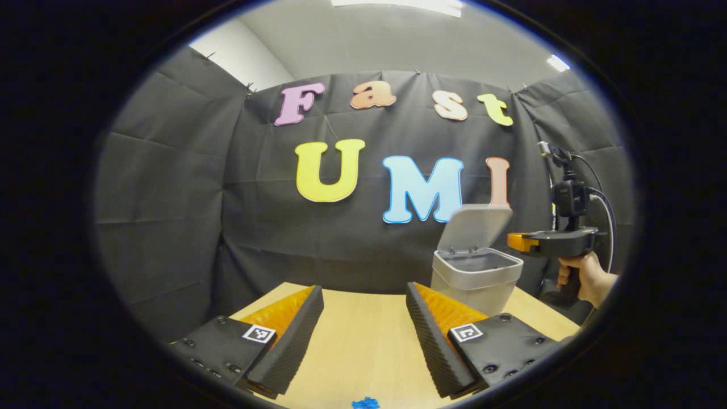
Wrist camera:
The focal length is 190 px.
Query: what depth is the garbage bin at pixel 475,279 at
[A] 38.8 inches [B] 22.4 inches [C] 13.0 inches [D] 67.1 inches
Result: [C]
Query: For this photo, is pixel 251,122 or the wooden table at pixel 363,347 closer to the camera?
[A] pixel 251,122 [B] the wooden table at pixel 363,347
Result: [B]
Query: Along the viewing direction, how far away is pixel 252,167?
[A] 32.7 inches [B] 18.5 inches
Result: [A]
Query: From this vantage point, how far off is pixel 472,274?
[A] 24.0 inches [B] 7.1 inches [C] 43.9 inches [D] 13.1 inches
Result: [D]
